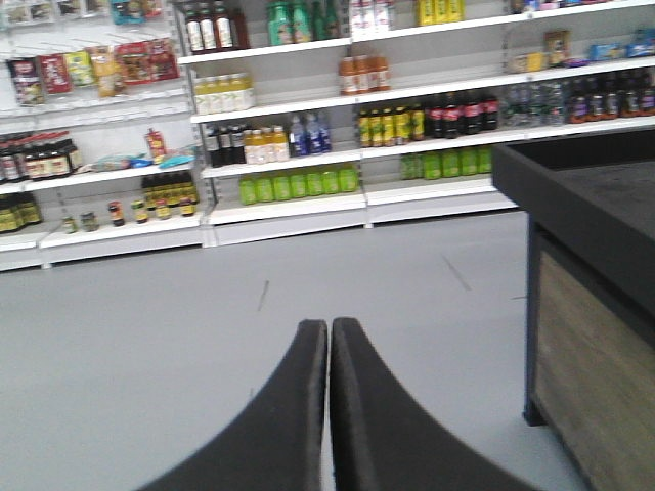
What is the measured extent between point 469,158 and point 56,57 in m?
2.35

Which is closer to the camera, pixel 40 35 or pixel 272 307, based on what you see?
pixel 272 307

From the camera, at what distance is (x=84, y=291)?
8.112 ft

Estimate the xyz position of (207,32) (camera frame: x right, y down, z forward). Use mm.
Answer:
(-581, -985, 2523)

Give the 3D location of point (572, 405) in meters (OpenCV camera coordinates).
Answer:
(0.525, 0.371, 1.083)

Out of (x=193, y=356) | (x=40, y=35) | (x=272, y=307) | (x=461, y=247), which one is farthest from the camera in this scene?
(x=40, y=35)

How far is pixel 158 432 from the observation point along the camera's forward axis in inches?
58.46

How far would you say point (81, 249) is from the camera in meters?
2.80

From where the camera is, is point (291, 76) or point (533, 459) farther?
point (291, 76)

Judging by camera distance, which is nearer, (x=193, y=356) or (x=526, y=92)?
(x=193, y=356)

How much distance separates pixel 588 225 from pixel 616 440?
1.364 ft

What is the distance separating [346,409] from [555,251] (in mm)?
1092

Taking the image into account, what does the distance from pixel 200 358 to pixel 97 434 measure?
0.41m

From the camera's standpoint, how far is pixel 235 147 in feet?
9.24

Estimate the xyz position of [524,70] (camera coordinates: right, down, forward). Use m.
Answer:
(1.066, -0.861, 2.723)

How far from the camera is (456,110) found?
2.74 m

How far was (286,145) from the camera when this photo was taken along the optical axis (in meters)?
2.73

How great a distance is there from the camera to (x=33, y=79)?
9.171 feet

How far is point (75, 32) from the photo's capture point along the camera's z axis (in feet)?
9.09

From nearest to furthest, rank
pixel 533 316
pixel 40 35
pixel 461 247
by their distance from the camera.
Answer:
pixel 533 316 → pixel 461 247 → pixel 40 35

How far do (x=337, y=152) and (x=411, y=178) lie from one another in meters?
0.52

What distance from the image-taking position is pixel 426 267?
2284 millimetres

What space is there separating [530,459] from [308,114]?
2057 millimetres
